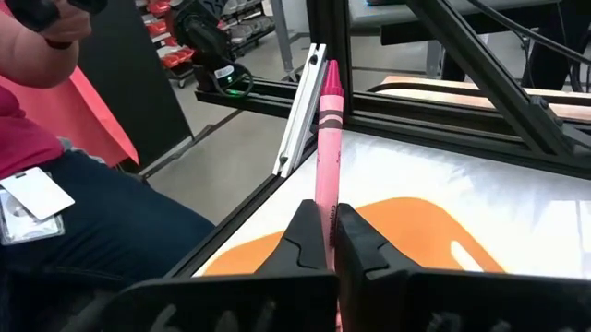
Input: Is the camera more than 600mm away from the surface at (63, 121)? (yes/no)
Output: yes
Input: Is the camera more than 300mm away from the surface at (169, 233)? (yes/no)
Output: yes
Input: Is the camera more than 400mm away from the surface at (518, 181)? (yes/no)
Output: no
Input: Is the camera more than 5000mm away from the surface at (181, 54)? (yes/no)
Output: no
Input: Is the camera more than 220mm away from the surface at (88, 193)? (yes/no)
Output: yes
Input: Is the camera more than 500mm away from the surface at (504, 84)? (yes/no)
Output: no
